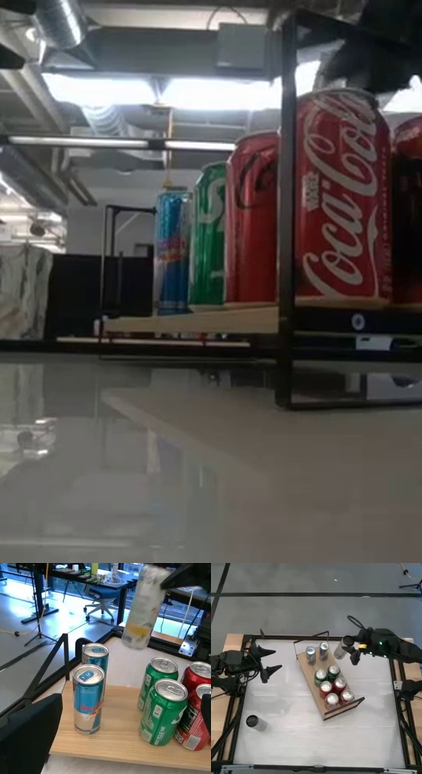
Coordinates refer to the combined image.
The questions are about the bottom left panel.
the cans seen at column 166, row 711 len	0.127 metres
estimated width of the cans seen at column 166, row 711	0.060 metres
